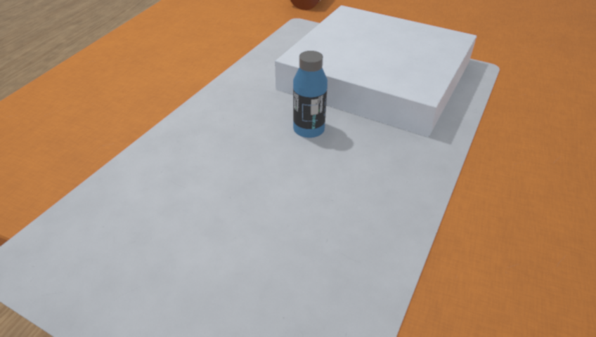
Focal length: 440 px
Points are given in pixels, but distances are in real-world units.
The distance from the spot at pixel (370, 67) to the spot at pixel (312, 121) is 0.137 metres.
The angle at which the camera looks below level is 43 deg.
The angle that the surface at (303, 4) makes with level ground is 90 deg.
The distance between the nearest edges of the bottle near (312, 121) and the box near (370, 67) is 0.039 metres.
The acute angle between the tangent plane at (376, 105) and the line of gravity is 0 deg.
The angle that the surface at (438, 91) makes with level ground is 0 deg.
